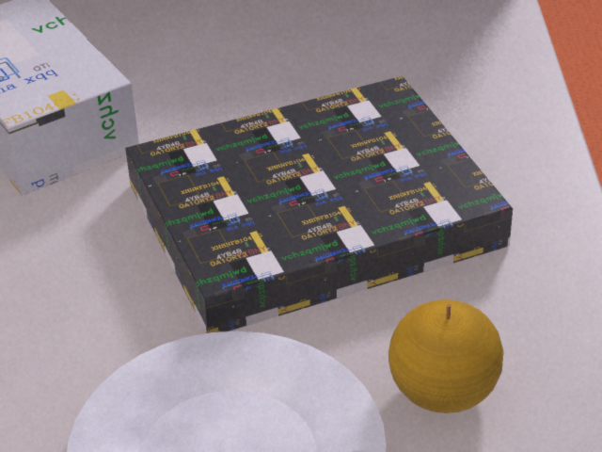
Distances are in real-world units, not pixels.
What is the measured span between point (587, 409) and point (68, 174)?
42.2cm

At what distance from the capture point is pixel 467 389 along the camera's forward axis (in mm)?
815

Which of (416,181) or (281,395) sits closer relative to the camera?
(281,395)

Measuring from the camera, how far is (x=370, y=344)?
35.36 inches

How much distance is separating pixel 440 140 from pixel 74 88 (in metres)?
0.269

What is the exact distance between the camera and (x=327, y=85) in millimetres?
1122

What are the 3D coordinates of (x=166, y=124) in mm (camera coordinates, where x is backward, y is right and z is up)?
(-1086, -105, 79)

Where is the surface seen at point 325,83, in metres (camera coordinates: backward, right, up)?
(-1.124, 0.020, 0.115)

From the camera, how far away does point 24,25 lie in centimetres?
108.5

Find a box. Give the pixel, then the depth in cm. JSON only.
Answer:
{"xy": [313, 202], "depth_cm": 95.2}

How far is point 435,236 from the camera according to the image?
931mm

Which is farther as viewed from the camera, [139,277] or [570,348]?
[139,277]

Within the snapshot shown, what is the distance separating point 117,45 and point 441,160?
0.334 metres

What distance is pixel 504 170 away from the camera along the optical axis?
103.1 cm

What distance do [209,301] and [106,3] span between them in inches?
17.08

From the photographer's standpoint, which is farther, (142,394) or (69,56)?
(69,56)

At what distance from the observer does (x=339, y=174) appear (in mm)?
975

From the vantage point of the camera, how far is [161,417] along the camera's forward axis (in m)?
0.849
